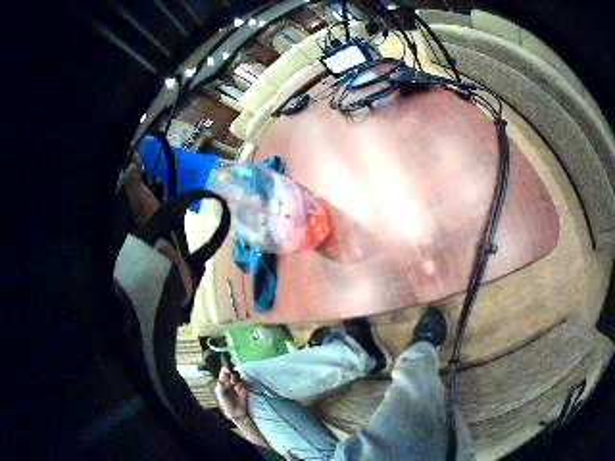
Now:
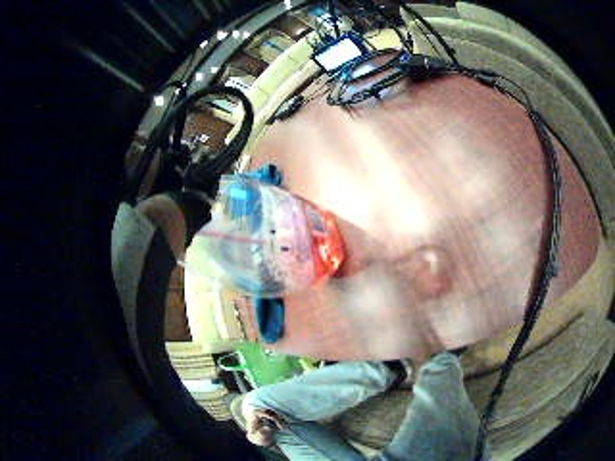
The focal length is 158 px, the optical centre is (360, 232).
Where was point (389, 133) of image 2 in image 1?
[377, 139]
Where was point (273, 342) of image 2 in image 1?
[263, 311]
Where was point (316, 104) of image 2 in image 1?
[320, 105]
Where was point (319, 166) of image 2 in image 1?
[318, 161]
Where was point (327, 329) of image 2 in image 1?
[313, 295]
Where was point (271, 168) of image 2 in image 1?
[276, 159]
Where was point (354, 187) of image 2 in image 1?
[344, 181]
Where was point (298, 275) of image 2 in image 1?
[295, 238]
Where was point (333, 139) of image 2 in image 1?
[332, 140]
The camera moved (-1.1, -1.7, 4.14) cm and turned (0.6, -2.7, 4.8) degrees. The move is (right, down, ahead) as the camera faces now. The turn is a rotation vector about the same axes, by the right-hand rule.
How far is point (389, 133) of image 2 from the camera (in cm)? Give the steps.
Same point in image 1: (377, 139)
Lens distortion: too large to triangulate
Depth by eye ≈ 15.5 cm
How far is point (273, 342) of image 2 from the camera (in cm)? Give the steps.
Same point in image 1: (263, 311)
Lens distortion: too large to triangulate
Depth by eye ≈ 19.5 cm
